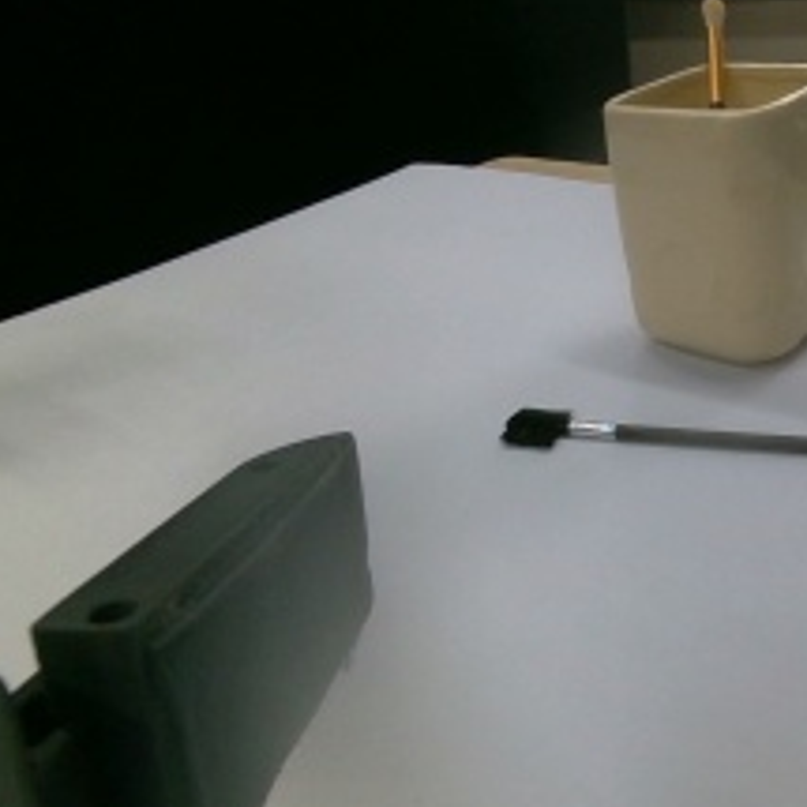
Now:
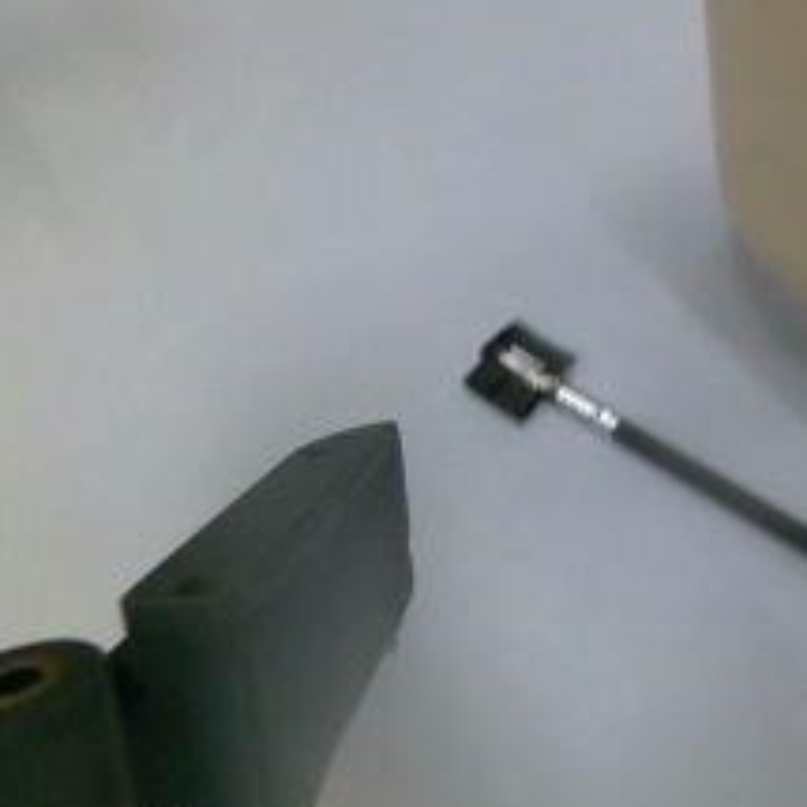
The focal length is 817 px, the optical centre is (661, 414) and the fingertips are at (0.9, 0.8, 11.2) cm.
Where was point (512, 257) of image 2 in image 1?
[502, 385]
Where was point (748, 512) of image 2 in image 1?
[718, 443]
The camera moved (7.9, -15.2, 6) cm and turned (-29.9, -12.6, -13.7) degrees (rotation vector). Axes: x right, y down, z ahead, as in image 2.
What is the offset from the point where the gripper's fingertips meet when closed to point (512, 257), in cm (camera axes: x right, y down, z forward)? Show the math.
Match in image 1: (502, 385)
Lens distortion: small
With the camera's turn undone = (502, 385) rotated by (29.9, 12.6, 13.7) degrees = (745, -110)
Shift in y = -110 - 257 = -367 px
Pixels from centre = -110 - 414 = -524 px
Depth = (focal length * move down - pixels from centre * move ahead) / shift = (817 * (-15.2) - (-524) * 6) / (-367) = (-12418.4 - (-3144)) / (-367) = -9274.4 / (-367) = 25.3 cm
Right of the camera = (x - centre x) * depth / focal length = (512 - 661) * 25.3 / 817 = -4.6 cm
Down from the camera = (y - centre y) * depth / focal length = (257 - 414) * 25.3 / 817 = -4.9 cm
Offset = (right, down, depth) - fingertips = (-4.6, -4.9, 25.3) - (0.9, 0.8, 11.2) = (-5.5, -5.7, 14.1) cm
Would the fingertips close on that exact spot? no
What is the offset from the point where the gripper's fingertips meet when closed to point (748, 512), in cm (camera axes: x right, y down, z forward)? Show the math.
Match in image 1: (718, 443)
Lens distortion: small
With the camera's turn undone = (718, 443) rotated by (29.9, 12.6, 13.7) degrees = (974, 17)
Shift in y = 17 - 512 = -495 px
Pixels from centre = 17 - 414 = -397 px
Depth = (focal length * move down - pixels from centre * move ahead) / shift = (817 * (-15.2) - (-397) * 6) / (-495) = (-12418.4 - (-2382)) / (-495) = -10036.4 / (-495) = 20.3 cm
Right of the camera = (x - centre x) * depth / focal length = (748 - 661) * 20.3 / 817 = 2.2 cm
Down from the camera = (y - centre y) * depth / focal length = (512 - 414) * 20.3 / 817 = 2.4 cm
Offset = (right, down, depth) - fingertips = (2.2, 2.4, 20.3) - (0.9, 0.8, 11.2) = (1.3, 1.6, 9.1) cm
Would the fingertips close on that exact spot? no
